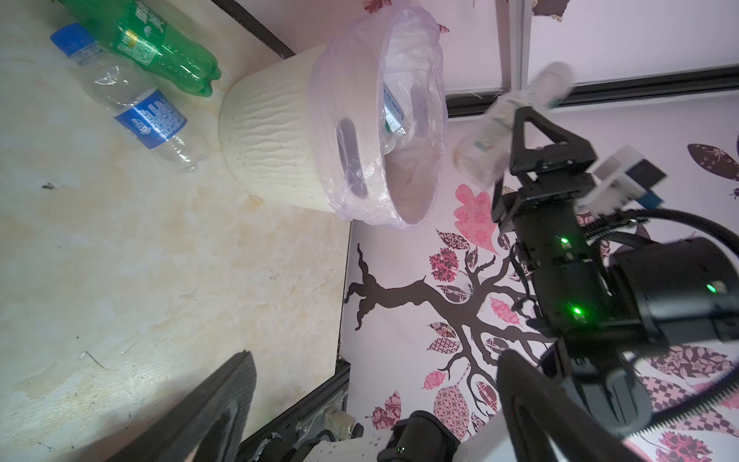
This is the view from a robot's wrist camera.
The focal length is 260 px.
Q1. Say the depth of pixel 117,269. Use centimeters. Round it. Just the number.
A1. 32

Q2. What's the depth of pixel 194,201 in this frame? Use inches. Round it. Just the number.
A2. 15

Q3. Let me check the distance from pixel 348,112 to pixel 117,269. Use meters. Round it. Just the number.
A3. 0.34

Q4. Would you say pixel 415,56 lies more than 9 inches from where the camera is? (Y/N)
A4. Y

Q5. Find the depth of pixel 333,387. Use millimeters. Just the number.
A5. 739

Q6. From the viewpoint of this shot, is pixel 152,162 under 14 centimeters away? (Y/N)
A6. N

